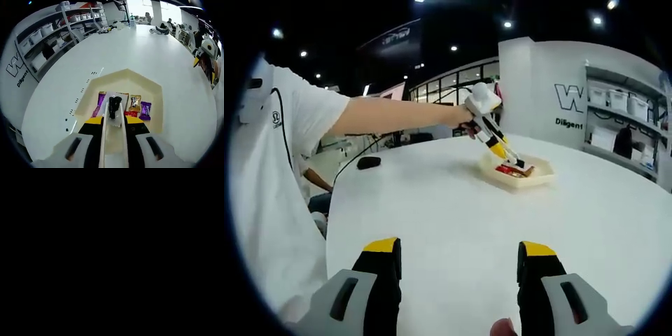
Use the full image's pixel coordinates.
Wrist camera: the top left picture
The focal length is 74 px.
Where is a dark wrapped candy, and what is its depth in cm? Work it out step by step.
Location: (113, 105)
Endpoints: (109, 116), (116, 96)
Span in pixels = √((116 - 109)² + (116 - 96)²) = 21 px
Real span ≈ 4.5 cm
Depth = focal length × real span / span in pixels = 74 × 4.5 / 21 = 15.9 cm
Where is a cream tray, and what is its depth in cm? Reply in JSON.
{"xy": [154, 89], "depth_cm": 16.3}
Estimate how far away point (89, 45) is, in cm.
57.0
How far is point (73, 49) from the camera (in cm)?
62.7
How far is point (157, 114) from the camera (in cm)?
12.8
